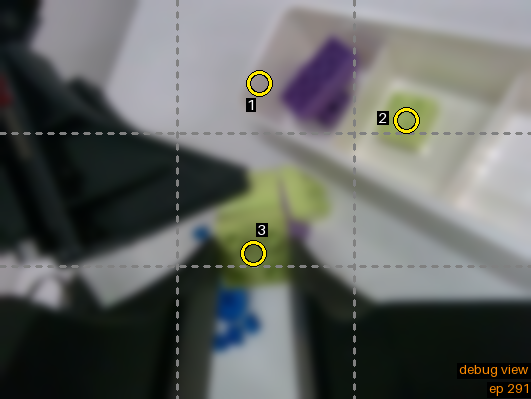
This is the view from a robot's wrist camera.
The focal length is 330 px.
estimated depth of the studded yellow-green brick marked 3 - 5.7 in.
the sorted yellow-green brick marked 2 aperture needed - 1.4 in.
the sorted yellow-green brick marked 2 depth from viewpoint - 8.9 in.
